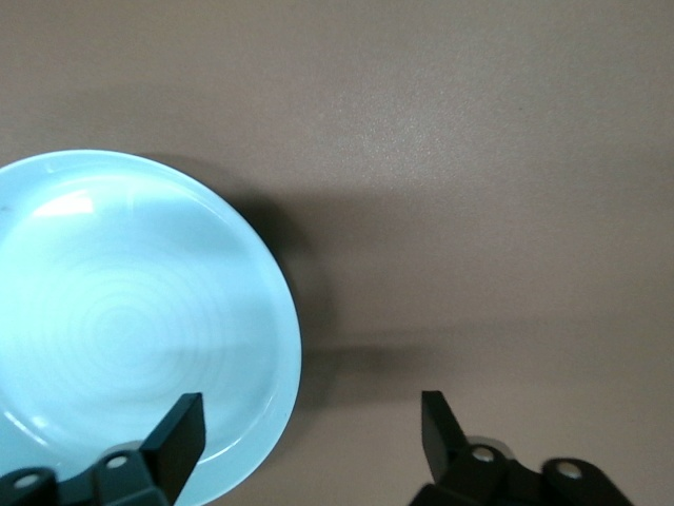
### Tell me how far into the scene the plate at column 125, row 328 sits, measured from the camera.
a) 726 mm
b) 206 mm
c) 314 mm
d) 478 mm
b

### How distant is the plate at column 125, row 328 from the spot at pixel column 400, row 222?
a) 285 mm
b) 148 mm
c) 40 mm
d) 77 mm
b

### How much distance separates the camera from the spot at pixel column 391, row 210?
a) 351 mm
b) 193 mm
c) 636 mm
b

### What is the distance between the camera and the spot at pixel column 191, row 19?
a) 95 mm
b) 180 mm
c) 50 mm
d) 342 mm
b

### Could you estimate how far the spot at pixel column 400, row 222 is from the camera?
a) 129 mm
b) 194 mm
b

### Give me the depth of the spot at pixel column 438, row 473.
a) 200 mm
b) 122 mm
b

